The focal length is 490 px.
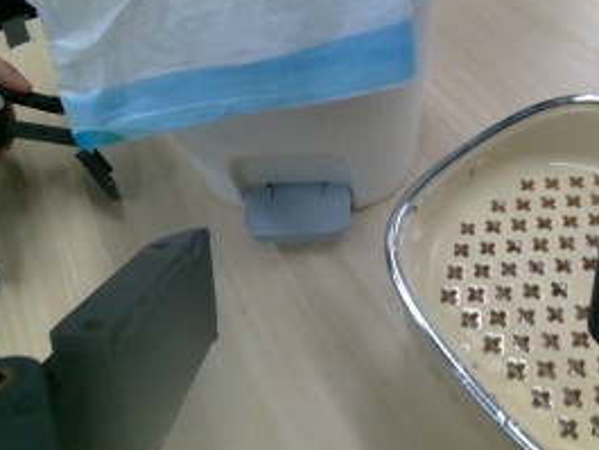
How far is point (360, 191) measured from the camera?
1.064 feet

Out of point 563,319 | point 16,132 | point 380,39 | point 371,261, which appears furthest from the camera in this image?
point 16,132

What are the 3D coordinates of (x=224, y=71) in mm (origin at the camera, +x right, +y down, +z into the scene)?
(-27, -56, 185)

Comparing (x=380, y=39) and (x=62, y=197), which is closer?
(x=380, y=39)

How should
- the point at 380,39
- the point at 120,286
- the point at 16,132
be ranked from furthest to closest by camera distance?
the point at 16,132, the point at 380,39, the point at 120,286

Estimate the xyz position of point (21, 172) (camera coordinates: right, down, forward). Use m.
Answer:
(-0.218, -0.041, 0.417)

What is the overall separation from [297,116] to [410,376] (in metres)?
0.16

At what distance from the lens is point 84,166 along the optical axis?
372 mm

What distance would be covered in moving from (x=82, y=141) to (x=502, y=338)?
18.5cm

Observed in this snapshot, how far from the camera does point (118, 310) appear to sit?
0.07m

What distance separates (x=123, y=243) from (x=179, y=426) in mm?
138

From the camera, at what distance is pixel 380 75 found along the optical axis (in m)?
0.16

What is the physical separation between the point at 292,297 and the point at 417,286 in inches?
5.64

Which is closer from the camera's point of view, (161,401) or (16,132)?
(161,401)

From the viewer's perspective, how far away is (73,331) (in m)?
0.07

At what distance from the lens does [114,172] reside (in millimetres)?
401

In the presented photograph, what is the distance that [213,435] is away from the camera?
0.926 feet

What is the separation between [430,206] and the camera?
7.81 inches

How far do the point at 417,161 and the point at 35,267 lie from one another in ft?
0.92

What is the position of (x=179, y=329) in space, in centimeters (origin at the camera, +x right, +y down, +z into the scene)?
(-1.9, 1.7, 8.4)

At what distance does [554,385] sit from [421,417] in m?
0.11

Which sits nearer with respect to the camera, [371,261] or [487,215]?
[487,215]

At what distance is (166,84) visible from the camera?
196 mm
